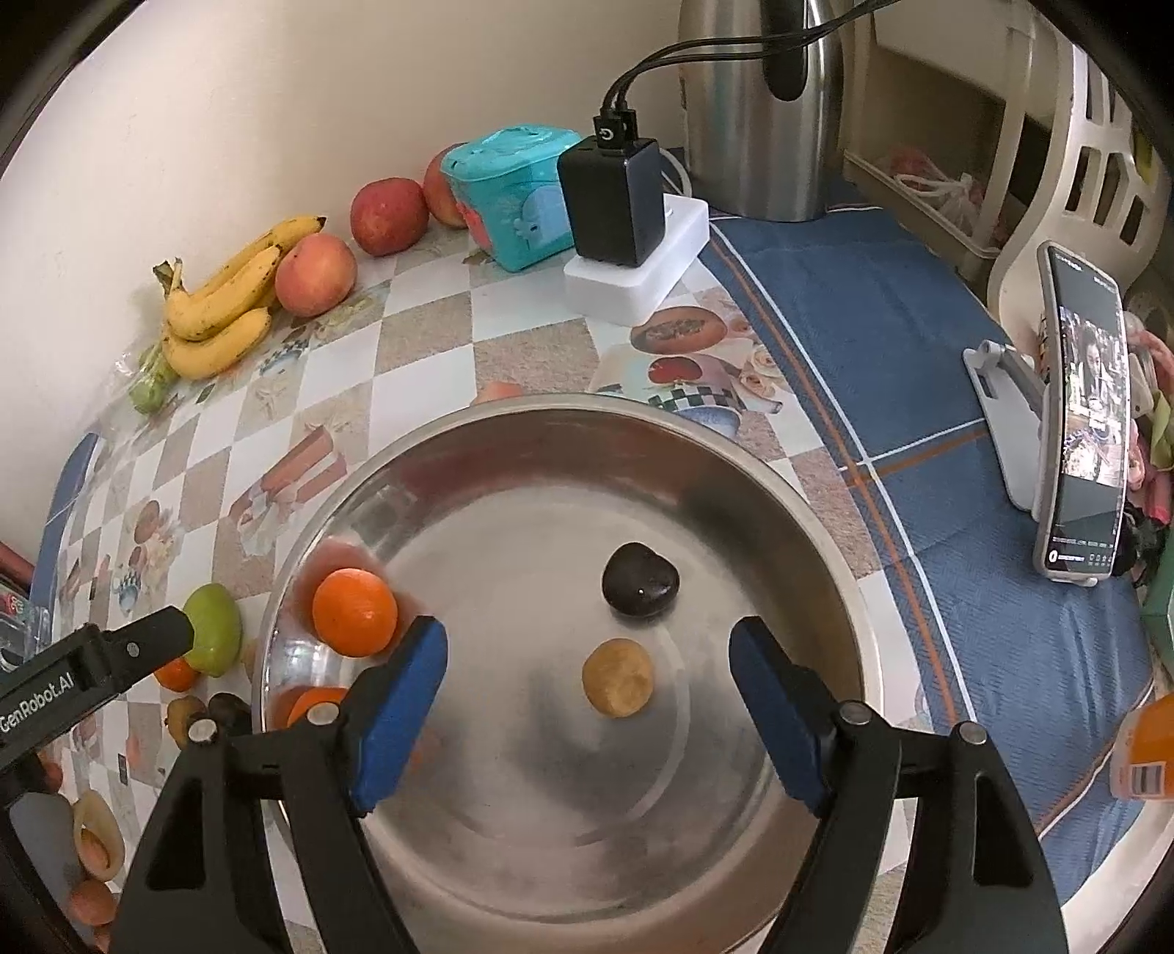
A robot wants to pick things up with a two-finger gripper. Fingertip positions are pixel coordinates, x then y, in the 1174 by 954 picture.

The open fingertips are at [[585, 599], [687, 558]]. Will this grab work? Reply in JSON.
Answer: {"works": true}

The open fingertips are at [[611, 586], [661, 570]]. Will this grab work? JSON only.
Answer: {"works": false, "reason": "too_narrow"}

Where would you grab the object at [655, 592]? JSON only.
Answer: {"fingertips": [[577, 597], [706, 578]]}

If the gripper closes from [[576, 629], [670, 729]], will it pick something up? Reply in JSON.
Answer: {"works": true}

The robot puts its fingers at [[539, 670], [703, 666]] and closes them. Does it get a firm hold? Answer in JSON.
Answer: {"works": true}

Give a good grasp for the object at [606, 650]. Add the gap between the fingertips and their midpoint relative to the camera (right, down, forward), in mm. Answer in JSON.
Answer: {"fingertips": [[540, 660], [704, 695]], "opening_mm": 61, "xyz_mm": [13, 62, 152]}

